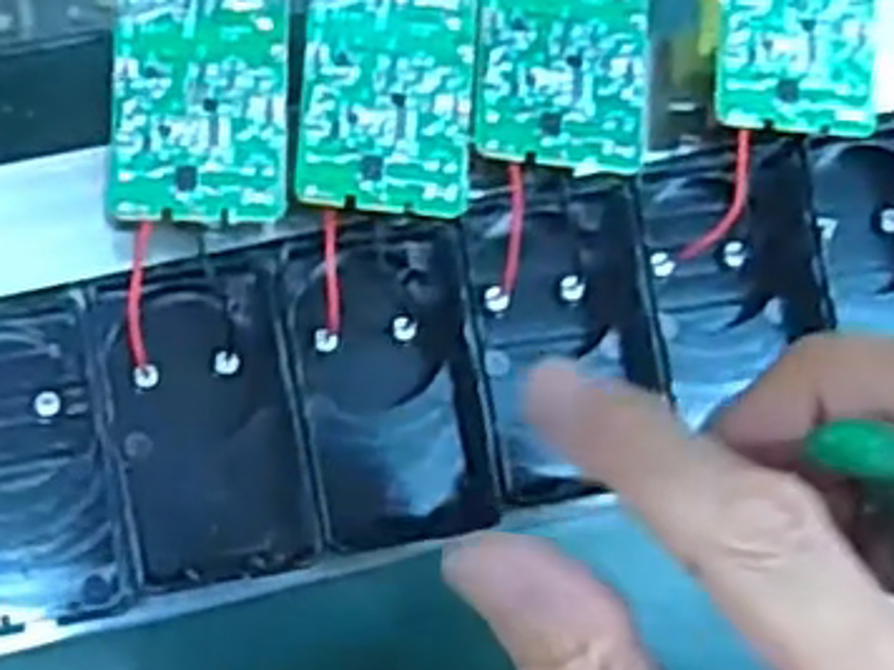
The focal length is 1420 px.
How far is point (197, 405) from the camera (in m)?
0.32
